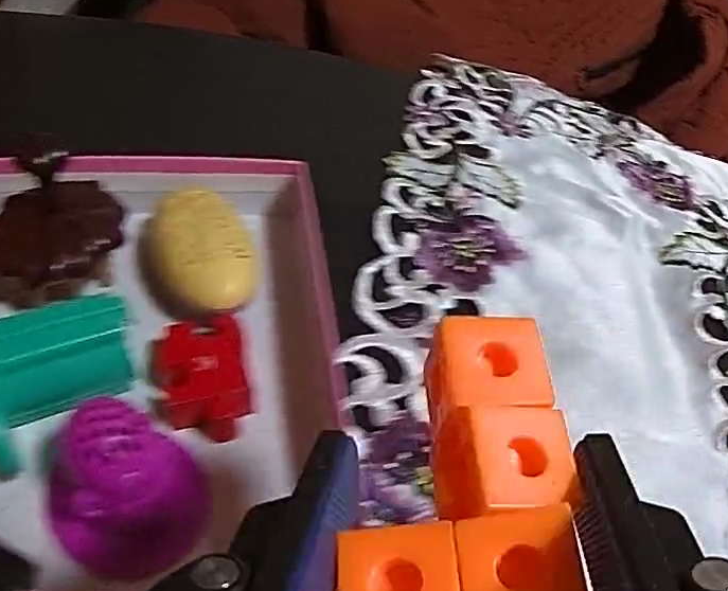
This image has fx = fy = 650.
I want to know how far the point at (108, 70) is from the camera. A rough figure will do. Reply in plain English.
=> From the viewpoint of this photo, the point at (108, 70) is 0.40 m away.
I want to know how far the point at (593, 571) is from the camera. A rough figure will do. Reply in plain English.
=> From the viewpoint of this photo, the point at (593, 571) is 0.09 m away.
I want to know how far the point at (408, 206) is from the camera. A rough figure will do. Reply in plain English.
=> From the viewpoint of this photo, the point at (408, 206) is 0.34 m away.
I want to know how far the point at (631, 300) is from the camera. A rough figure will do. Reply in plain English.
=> From the viewpoint of this photo, the point at (631, 300) is 0.32 m away.
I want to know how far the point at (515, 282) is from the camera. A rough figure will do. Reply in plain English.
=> From the viewpoint of this photo, the point at (515, 282) is 0.31 m away.
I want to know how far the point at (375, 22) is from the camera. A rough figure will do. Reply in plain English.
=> From the viewpoint of this photo, the point at (375, 22) is 0.65 m away.
